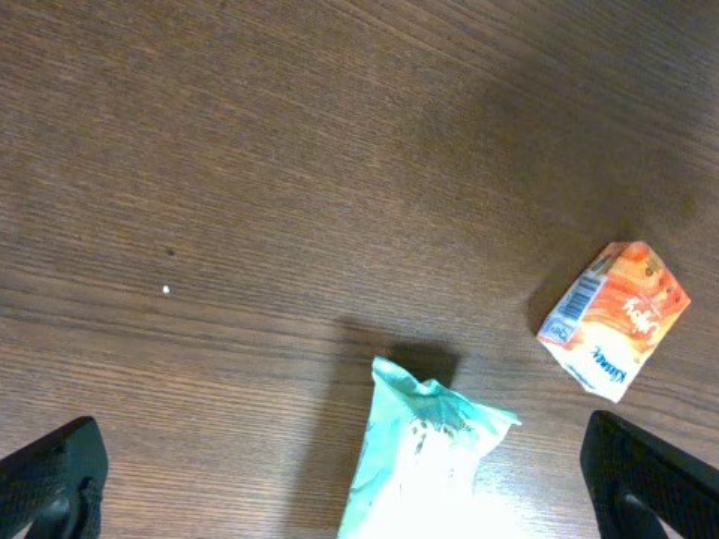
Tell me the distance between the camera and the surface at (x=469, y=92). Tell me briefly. The camera is separated from the surface at (x=469, y=92) by 24.4cm.
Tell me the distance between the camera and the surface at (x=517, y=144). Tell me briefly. The camera is separated from the surface at (x=517, y=144) by 25.7cm.
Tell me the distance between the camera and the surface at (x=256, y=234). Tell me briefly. The camera is separated from the surface at (x=256, y=234) by 22.0cm.
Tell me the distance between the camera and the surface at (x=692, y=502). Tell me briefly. The camera is separated from the surface at (x=692, y=502) by 6.8cm.
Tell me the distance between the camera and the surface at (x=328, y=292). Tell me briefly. The camera is separated from the surface at (x=328, y=292) by 23.5cm.
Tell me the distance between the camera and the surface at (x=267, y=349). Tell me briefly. The camera is separated from the surface at (x=267, y=349) by 22.9cm.
